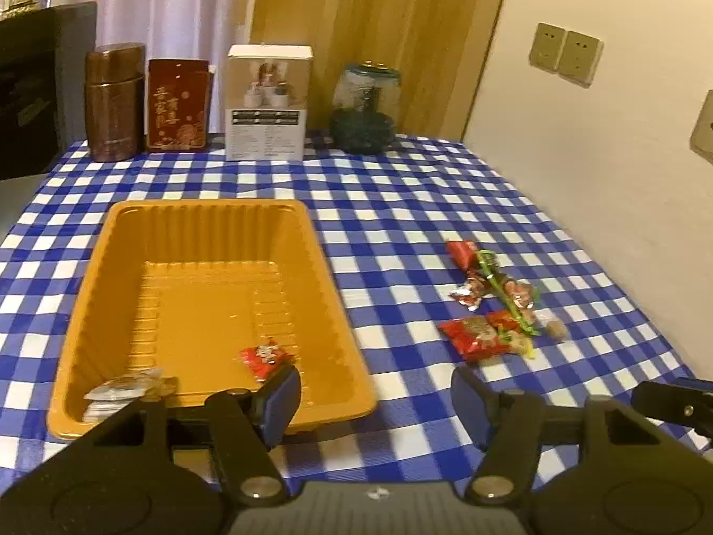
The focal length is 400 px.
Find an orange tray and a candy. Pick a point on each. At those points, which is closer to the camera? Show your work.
Orange tray: pixel (186, 284), depth ≈ 37.1 cm
Candy: pixel (262, 359), depth ≈ 30.7 cm
Depths: 30.7 < 37.1
Closer: candy
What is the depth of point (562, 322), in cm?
43.6
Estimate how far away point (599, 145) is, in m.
0.533
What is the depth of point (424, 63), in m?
0.732
